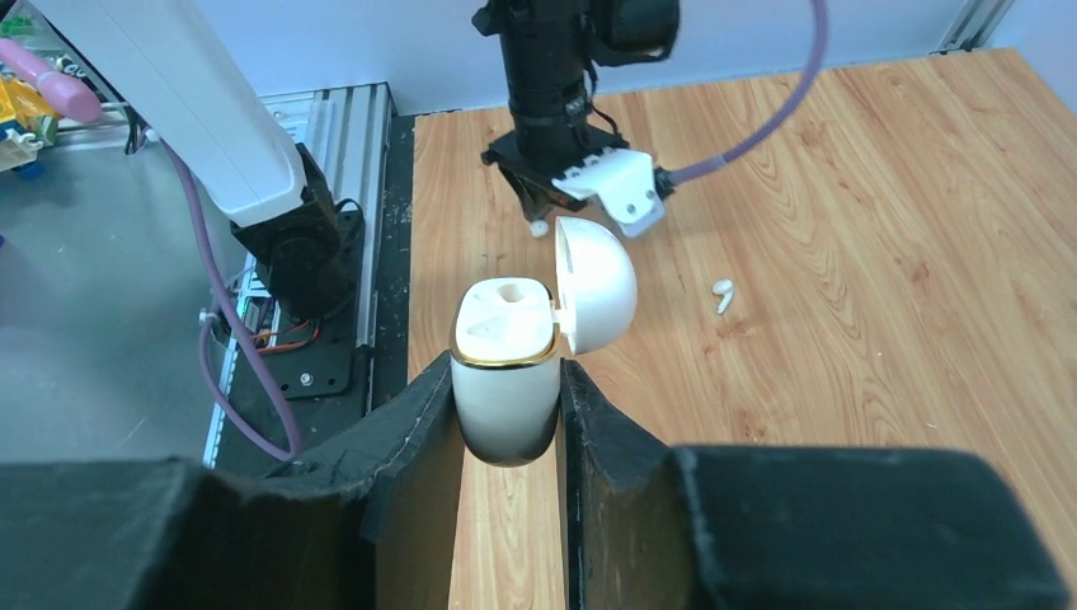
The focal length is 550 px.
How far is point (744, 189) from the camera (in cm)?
54.9
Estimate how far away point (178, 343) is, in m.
0.50
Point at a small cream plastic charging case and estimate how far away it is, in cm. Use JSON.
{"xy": [509, 323], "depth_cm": 10.6}
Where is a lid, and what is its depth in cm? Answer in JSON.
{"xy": [596, 273], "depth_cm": 10.3}
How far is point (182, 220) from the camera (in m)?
0.58
